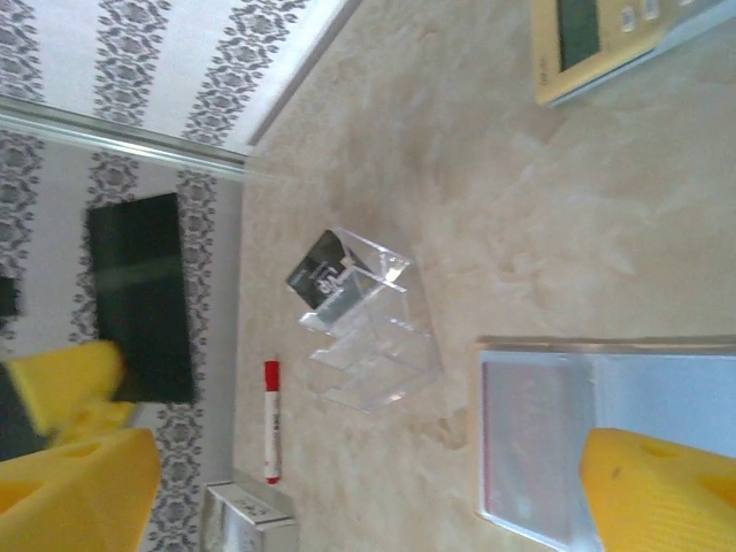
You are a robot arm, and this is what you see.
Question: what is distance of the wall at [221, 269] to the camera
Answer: Estimated at 0.815 m.

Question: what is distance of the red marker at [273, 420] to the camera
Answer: Estimated at 0.550 m.

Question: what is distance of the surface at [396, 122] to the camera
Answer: Estimated at 0.396 m.

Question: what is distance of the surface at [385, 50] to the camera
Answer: Estimated at 0.424 m.

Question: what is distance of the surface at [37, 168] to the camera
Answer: Estimated at 0.693 m.

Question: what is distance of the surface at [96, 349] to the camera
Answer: Estimated at 0.189 m.

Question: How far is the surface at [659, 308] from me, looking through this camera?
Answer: Close to 0.199 m.

